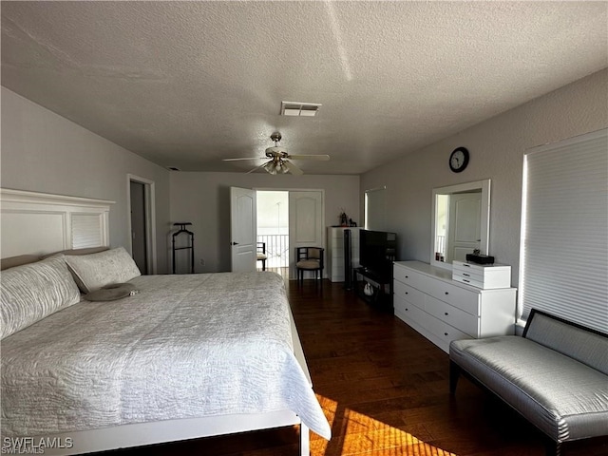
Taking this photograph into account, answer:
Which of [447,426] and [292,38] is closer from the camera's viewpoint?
[292,38]

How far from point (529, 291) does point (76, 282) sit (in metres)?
3.79

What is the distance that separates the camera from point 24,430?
49.1 inches

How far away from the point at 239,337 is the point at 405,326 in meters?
2.63

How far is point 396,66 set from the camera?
5.52 ft

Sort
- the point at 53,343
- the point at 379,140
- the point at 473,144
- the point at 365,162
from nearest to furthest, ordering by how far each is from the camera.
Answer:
1. the point at 53,343
2. the point at 473,144
3. the point at 379,140
4. the point at 365,162

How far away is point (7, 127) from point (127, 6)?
62.8 inches

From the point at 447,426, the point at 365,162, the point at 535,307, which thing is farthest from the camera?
the point at 365,162

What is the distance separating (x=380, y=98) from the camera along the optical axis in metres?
2.13

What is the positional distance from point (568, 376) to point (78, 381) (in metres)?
2.64

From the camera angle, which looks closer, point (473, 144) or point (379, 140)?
point (473, 144)

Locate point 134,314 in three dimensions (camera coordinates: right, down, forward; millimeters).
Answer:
(-1144, 586, 1795)

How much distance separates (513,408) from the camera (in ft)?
5.17

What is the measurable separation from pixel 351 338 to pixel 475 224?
1.86m

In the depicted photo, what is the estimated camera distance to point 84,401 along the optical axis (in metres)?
1.26

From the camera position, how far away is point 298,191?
19.4 feet

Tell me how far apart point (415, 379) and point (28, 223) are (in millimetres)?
3419

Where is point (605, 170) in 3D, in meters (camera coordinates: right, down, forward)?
(1.97, -0.37, 1.73)

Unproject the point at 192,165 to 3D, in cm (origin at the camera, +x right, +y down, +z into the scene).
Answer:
(-204, -114, 488)

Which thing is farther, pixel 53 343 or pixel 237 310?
pixel 237 310

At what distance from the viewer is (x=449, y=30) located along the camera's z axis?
53.7 inches

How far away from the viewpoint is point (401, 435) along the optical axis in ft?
5.60

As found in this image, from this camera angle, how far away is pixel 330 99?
2.14 meters
